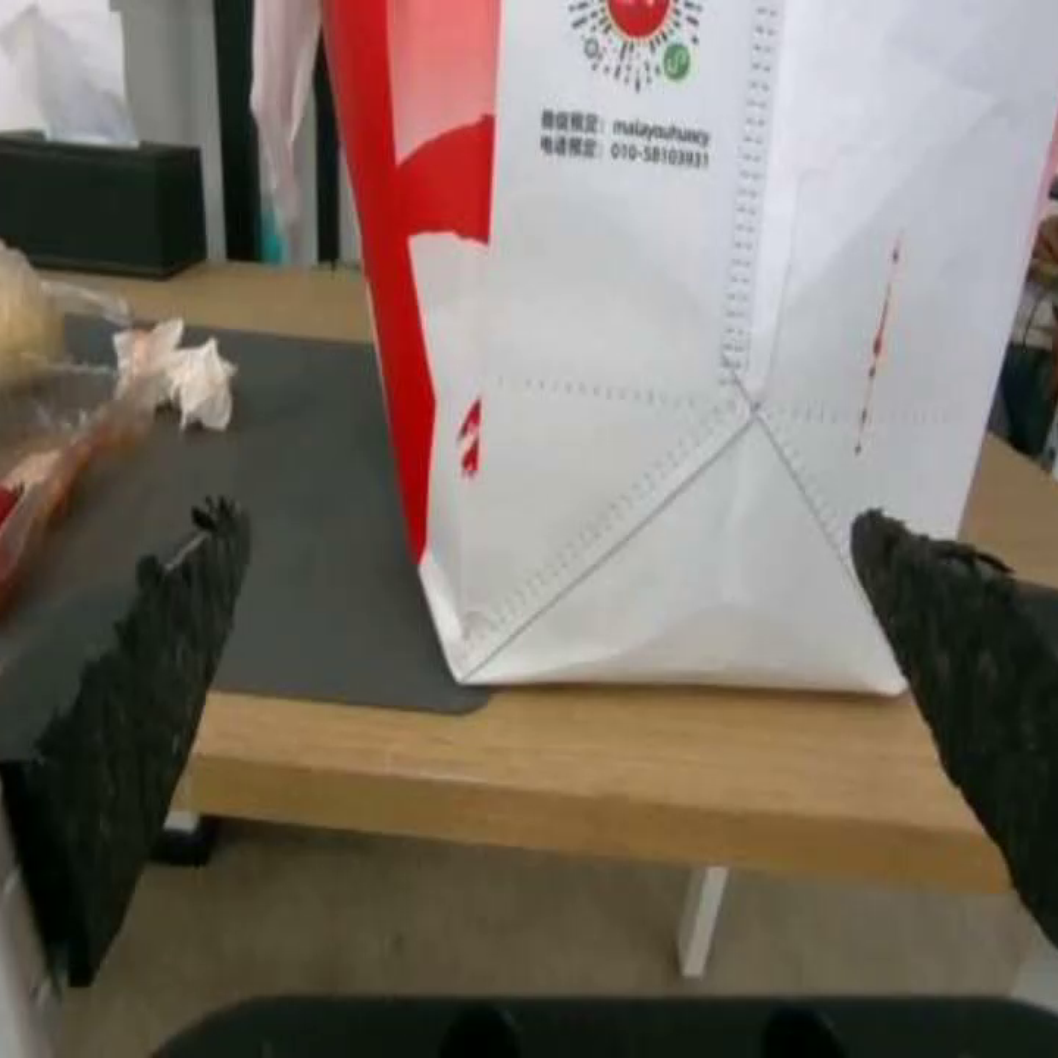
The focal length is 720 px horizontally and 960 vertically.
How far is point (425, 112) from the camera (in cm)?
25.9
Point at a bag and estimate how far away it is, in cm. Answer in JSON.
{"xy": [723, 338], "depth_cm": 25.9}
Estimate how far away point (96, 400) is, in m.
0.455
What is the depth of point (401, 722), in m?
0.283
